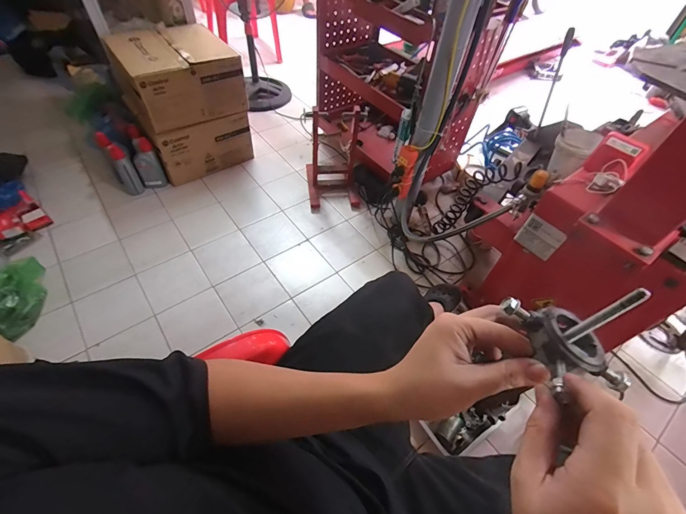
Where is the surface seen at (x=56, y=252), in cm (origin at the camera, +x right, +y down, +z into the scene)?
(-109.9, -1.6, 126.6)

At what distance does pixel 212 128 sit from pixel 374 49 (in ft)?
3.230

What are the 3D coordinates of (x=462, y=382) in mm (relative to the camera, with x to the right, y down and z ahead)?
(87, 91, 238)

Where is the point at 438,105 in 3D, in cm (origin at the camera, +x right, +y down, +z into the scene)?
(29.6, -46.7, 101.4)

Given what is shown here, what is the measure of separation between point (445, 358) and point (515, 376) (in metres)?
0.048

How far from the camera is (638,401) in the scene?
106.1cm

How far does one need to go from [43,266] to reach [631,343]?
216.7 cm

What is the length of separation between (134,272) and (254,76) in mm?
1557

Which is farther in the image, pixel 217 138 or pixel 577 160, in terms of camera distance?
pixel 217 138

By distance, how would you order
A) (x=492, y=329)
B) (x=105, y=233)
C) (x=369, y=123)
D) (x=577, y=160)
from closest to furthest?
(x=492, y=329) → (x=577, y=160) → (x=105, y=233) → (x=369, y=123)

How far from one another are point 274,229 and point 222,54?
704mm

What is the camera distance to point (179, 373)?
31.5 cm

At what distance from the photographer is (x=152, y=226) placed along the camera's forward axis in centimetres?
138.1

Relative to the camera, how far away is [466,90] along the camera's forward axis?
1.254m

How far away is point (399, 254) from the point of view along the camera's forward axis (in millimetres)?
1333

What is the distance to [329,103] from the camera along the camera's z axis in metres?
1.805

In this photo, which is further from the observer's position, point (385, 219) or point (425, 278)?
point (385, 219)

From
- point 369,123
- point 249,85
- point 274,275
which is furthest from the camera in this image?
point 249,85

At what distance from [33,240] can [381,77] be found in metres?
1.574

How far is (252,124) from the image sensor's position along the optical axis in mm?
1873

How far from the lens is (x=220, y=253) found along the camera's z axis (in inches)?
51.48

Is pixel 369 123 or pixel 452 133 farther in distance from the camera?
pixel 369 123

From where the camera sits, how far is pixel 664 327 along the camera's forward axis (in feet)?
4.012
